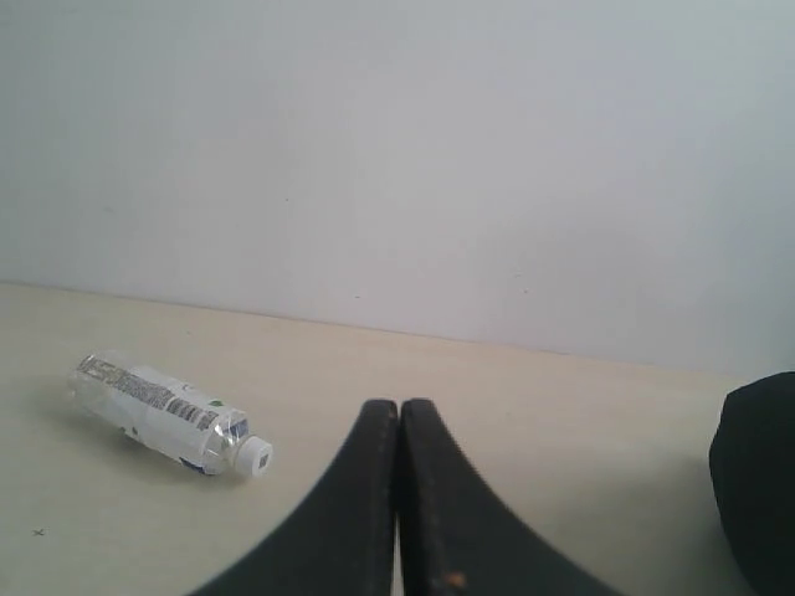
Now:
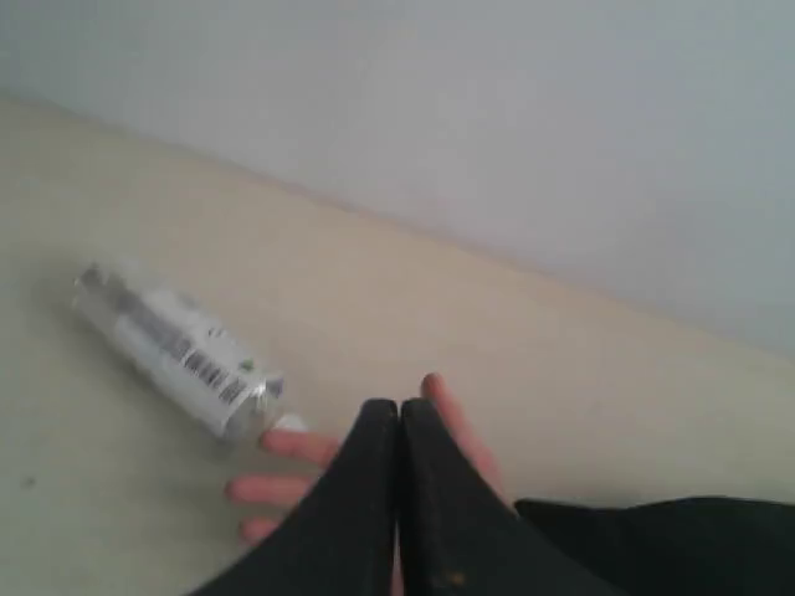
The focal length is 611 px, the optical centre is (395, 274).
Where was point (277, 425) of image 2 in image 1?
[246, 441]
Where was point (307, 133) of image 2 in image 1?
[249, 266]
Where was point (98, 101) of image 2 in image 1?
[77, 278]
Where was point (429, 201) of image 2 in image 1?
[352, 302]
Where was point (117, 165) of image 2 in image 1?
[94, 321]
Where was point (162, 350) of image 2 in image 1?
[146, 405]
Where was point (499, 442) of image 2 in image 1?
hidden
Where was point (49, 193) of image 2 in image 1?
[38, 344]
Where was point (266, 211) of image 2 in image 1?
[221, 334]
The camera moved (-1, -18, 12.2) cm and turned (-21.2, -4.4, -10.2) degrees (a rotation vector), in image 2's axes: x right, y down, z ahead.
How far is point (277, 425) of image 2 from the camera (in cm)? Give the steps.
Match in image 1: (246, 441)
Lens distortion: small
Without the rotation = (246, 441) rotated by (21.2, 4.4, 10.2) degrees = (292, 187)
Parallax in y = 187 − 425 = -238 px
Pixels from centre = 187 − 274 = -87 px
Depth = (focal length × move down − pixels from centre × move ahead) / parallax = (611 × (-18) − (-87) × 12.2) / (-238) = (-10998 − (-1061.4)) / (-238) = -9936.6 / (-238) = 41.8 cm
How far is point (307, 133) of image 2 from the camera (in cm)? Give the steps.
Match in image 1: (249, 266)
Lens distortion: small
Without the rotation = (249, 266) rotated by (21.2, 4.4, 10.2) degrees = (313, 7)
Parallax in y = 7 − 133 = -126 px
Pixels from centre = 7 − 274 = -267 px
Depth = (focal length × move down − pixels from centre × move ahead) / parallax = (611 × (-18) − (-267) × 12.2) / (-126) = (-10998 − (-3257.4)) / (-126) = -7740.6 / (-126) = 61.4 cm
